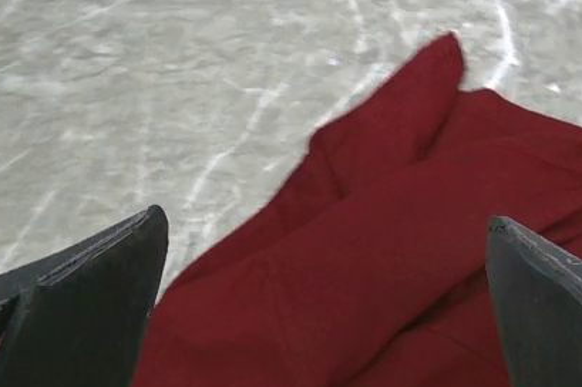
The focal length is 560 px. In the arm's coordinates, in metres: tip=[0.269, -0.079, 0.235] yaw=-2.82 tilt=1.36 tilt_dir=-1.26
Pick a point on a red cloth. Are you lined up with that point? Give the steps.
Red cloth: at (322, 362)
Spot straight below the gripper: (311, 337)
Offset right in the picture ≈ 0.006 m
Offset up in the picture ≈ -0.013 m
Picture right, in the arm's axes = (cos(yaw), sin(yaw)) = (cos(-2.82), sin(-2.82)) = (-0.949, -0.316)
Picture up, in the arm's axes = (-sin(yaw), cos(yaw)) = (0.316, -0.949)
Move = offset right × picture right + offset up × picture up = 0.006 × (-0.949, -0.316) + (-0.013) × (0.316, -0.949) = (-0.010, 0.010) m
Goal = tip + move = (0.269, -0.079) + (-0.010, 0.010) = (0.259, -0.069) m
Length of the move = √((-0.010)² + 0.010²) = 0.014 m
Lined up (within 0.02 m)? 0.014 < 0.02, so yes
